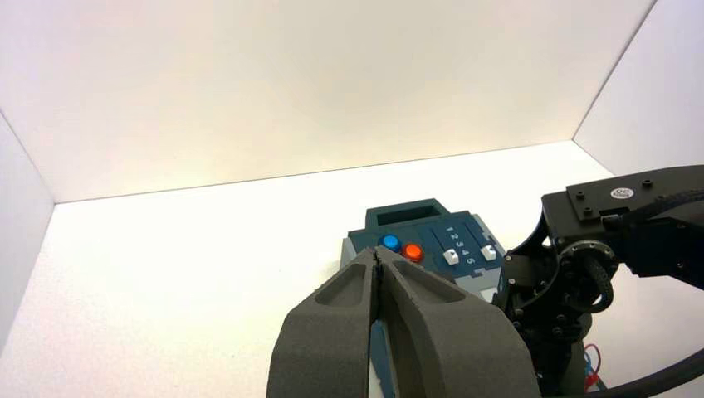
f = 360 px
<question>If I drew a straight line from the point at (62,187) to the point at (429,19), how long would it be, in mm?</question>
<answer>About 674mm.</answer>
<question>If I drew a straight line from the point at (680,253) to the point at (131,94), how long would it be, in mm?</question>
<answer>About 636mm.</answer>
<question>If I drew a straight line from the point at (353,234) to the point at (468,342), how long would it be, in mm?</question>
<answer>About 441mm.</answer>
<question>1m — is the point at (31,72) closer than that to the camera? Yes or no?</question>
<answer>Yes.</answer>
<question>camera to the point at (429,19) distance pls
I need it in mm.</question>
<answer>Maybe 595mm.</answer>
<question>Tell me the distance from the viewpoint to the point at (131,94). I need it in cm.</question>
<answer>The camera is 53.3cm from the point at (131,94).</answer>
